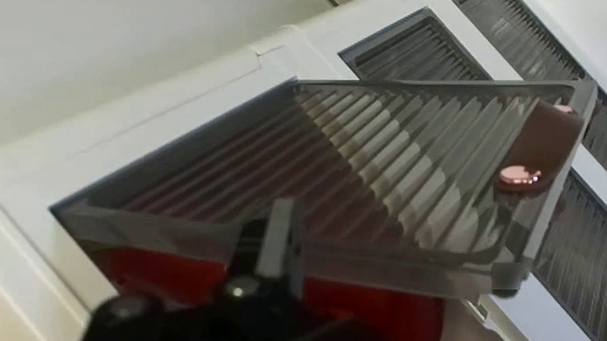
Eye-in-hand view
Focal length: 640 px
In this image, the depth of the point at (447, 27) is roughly 636 millimetres.
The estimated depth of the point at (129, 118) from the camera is 357 millimetres.
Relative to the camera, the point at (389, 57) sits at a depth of 538 millimetres.
